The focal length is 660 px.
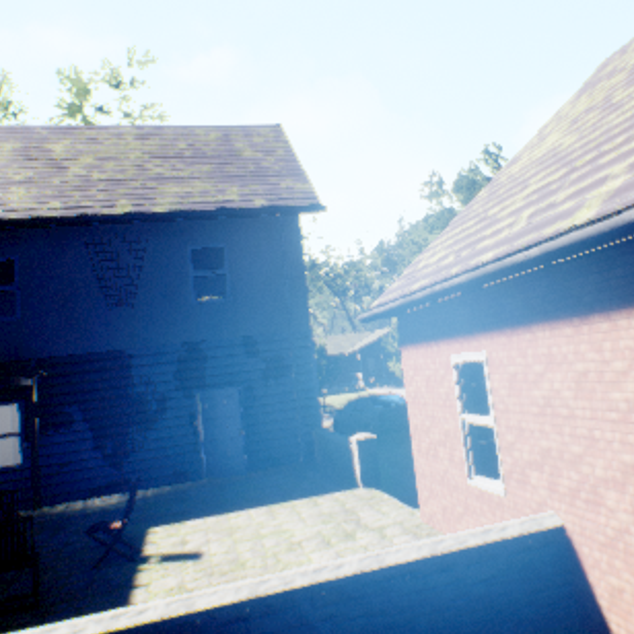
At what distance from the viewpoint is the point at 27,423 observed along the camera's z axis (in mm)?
17179

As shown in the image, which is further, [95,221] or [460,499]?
[95,221]

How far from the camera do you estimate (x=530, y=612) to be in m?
5.92

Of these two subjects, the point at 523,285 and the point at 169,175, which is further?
the point at 169,175

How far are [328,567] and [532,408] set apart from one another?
2412 millimetres

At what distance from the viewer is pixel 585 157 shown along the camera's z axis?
6484 mm

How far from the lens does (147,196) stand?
1861cm

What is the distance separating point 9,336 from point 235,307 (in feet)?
17.6

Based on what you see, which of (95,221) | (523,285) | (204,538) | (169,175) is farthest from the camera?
(169,175)

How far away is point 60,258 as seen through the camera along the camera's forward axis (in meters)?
17.6

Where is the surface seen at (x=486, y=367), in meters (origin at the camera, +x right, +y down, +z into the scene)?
(1.93, 0.55, 7.28)

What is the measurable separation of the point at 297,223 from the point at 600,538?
14.3 metres

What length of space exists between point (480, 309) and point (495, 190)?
11.4 ft

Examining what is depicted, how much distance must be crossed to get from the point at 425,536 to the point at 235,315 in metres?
10.2

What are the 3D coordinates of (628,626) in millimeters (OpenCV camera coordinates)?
(2519, 2472, 5231)

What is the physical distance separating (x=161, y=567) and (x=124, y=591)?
92 cm

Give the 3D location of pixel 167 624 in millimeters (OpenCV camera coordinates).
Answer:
(-1068, 2276, 5384)

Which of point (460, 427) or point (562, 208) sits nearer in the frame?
point (562, 208)

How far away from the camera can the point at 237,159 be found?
835 inches

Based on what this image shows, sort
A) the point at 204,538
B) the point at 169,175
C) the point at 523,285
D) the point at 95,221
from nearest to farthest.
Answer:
the point at 523,285 < the point at 204,538 < the point at 95,221 < the point at 169,175

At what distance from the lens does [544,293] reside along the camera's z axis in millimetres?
5904

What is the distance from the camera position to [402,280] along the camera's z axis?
404 inches

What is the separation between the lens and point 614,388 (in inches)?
198
